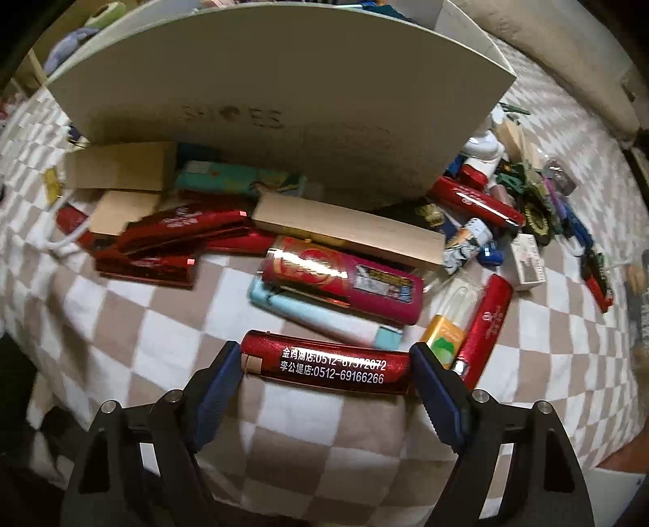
Point (194, 328) has a depth from the camera of 118 millimetres.
The Euclidean distance from point (497, 148) to point (357, 220) measures 159 millimetres.
Relative to the camera, point (357, 220) sits at a depth of 119 millimetres.
The segment joining point (407, 293) and point (389, 269) has a length of 15 millimetres.
Relative to the camera, point (407, 293) sits at a depth of 116 millimetres.
The distance between the camera and point (389, 269) comes out to 120 millimetres.
The distance between the camera and point (319, 257) comes out to 116 millimetres.
